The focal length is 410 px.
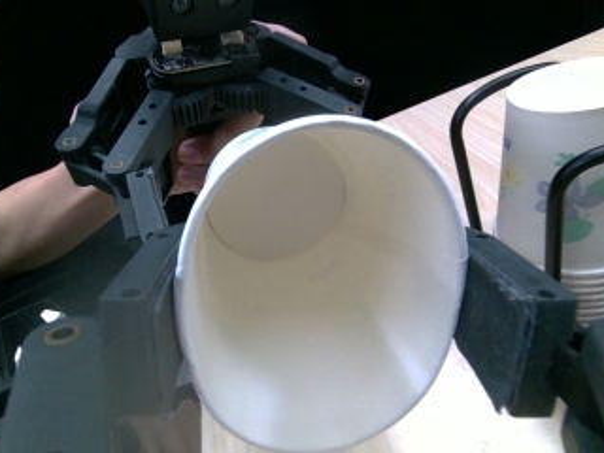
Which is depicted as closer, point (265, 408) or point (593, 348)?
point (593, 348)

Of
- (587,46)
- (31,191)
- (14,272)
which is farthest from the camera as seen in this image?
(587,46)

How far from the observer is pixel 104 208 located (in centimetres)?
36.1

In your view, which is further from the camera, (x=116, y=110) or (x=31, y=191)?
(x=31, y=191)

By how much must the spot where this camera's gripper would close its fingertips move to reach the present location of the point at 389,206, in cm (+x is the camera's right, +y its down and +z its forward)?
(2.1, -1.4, 0.2)

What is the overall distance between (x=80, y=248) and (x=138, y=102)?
11.56 inches

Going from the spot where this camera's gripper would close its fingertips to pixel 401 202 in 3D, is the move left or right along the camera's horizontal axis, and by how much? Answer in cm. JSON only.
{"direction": "right", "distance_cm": 2.2}

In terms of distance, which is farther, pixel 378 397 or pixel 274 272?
pixel 274 272

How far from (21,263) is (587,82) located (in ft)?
1.52

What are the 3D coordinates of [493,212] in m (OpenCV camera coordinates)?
(0.152, -0.011, 0.334)

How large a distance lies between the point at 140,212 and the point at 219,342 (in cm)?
5.6

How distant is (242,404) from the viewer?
8.9 centimetres

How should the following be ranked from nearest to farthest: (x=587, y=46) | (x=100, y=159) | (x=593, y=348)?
1. (x=593, y=348)
2. (x=100, y=159)
3. (x=587, y=46)

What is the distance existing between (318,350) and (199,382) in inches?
1.69

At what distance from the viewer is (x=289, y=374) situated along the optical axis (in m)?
0.10

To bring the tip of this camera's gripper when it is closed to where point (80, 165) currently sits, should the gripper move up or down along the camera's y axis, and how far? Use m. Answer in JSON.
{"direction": "up", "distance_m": 0.031}

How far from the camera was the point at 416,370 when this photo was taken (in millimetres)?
95

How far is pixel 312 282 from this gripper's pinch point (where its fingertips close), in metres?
0.03

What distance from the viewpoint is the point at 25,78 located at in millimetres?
783

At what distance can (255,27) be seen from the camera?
0.19 m

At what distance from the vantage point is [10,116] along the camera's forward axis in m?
0.81

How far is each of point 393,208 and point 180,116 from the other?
0.11 m

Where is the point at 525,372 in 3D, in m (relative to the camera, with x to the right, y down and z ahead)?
(0.039, 0.026, 0.074)

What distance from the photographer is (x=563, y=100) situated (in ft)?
0.57

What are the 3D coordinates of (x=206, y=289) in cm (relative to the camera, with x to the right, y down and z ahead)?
(-2.5, 1.6, 10.4)

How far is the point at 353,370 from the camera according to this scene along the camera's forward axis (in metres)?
0.10
